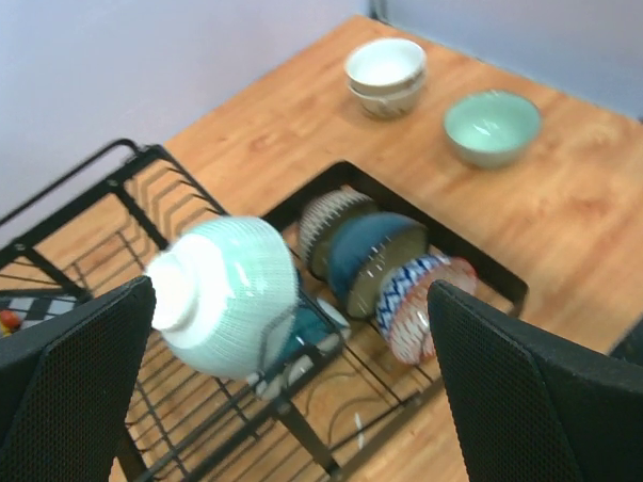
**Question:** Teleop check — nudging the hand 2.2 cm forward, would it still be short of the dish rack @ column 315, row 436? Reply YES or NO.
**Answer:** NO

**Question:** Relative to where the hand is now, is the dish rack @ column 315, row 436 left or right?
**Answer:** Right

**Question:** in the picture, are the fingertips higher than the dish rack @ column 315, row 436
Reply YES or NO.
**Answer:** YES

